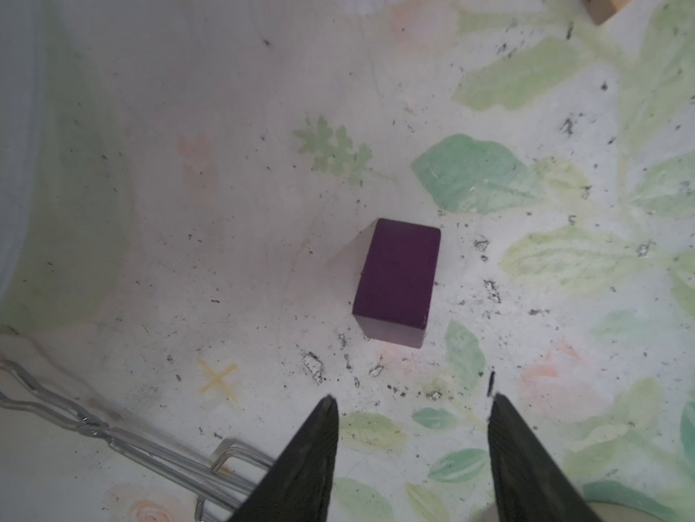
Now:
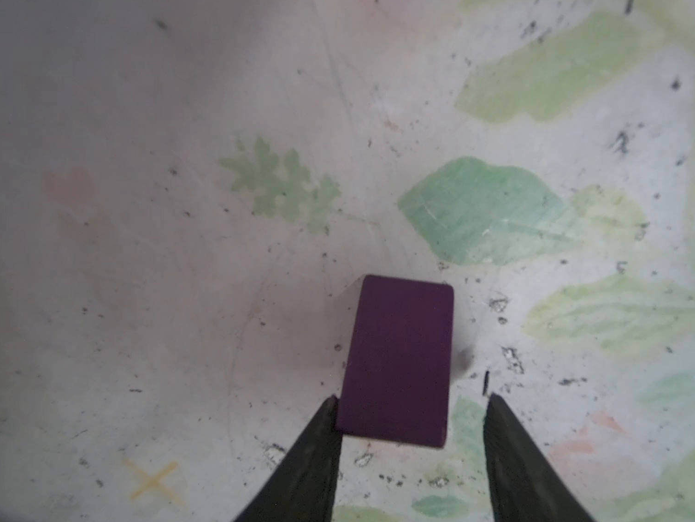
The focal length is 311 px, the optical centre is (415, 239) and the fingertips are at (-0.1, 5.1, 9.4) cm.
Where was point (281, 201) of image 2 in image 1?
[331, 161]
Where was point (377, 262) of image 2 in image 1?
[394, 208]
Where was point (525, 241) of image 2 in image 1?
[500, 196]
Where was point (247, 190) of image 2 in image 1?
[309, 153]
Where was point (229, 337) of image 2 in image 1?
[286, 261]
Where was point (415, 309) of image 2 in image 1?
[410, 245]
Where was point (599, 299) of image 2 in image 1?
[556, 244]
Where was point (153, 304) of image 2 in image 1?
[236, 234]
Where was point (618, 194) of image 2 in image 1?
[567, 164]
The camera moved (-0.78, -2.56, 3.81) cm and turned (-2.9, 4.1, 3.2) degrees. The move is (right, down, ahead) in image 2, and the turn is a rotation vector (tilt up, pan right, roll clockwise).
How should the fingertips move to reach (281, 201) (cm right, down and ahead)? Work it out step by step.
In image 1: (331, 161)
Lens distortion: small, but non-square pixels can throw off triangulation
Depth ≈ 9.3 cm
Right of the camera = (x − centre x) × depth ÷ focal length = (281 − 415) × 9.3 ÷ 311 = -4.0 cm
Down from the camera = (y − centre y) × depth ÷ focal length = (201 − 239) × 9.3 ÷ 311 = -1.1 cm
Offset = (right, down, depth) − fingertips = (-4.0, -1.1, 9.3) − (-0.1, 5.1, 9.4) = (-3.9, -6.2, -0.1) cm
Between the fingers? no
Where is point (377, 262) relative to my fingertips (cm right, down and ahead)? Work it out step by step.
In image 1: (394, 208)
Lens distortion: small
Corrected for the turn = (394, 208) rotated by (2.9, -4.1, -3.2) degrees = (369, 194)
Parallax in y = 194 − 262 = -68 px
Pixels from centre = 194 − 239 = -45 px
Depth = (focal length × move down − pixels from centre × move ahead) ÷ parallax = (311 × (-2.56) − (-45) × 3.81) ÷ (-68) = (-796.16 − (-171.45)) ÷ (-68) = -624.71 ÷ (-68) = 9.2 cm
Right of the camera = (x − centre x) × depth ÷ focal length = (377 − 415) × 9.2 ÷ 311 = -1.1 cm
Down from the camera = (y − centre y) × depth ÷ focal length = (262 − 239) × 9.2 ÷ 311 = 0.7 cm
Offset = (right, down, depth) − fingertips = (-1.1, 0.7, 9.2) − (-0.1, 5.1, 9.4) = (-1.0, -4.4, -0.2) cm
Between the fingers? no
